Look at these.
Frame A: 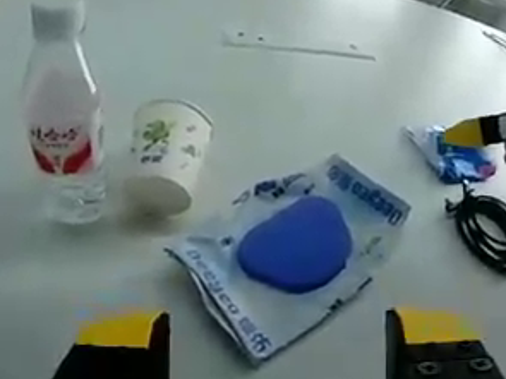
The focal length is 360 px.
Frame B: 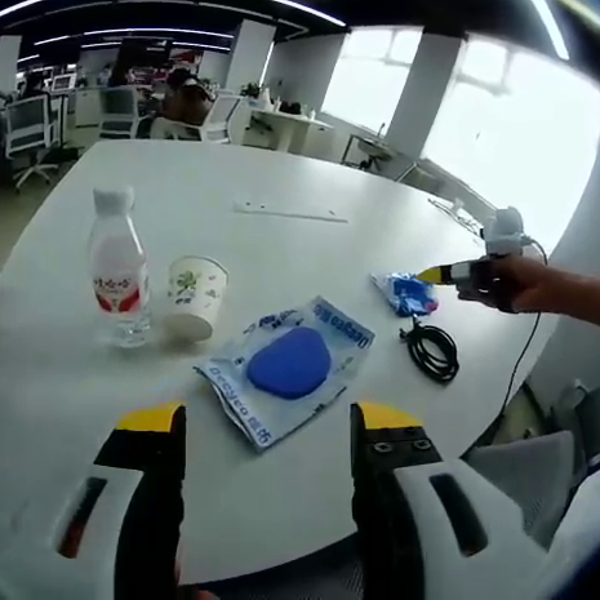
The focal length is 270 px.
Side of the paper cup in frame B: left.
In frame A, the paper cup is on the left.
